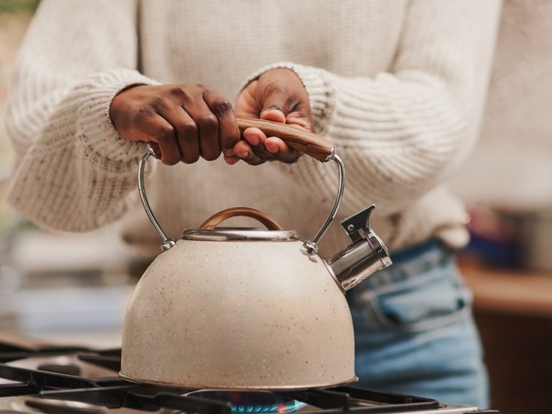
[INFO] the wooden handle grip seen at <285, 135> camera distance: 4 ft
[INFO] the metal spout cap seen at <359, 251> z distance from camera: 4 ft
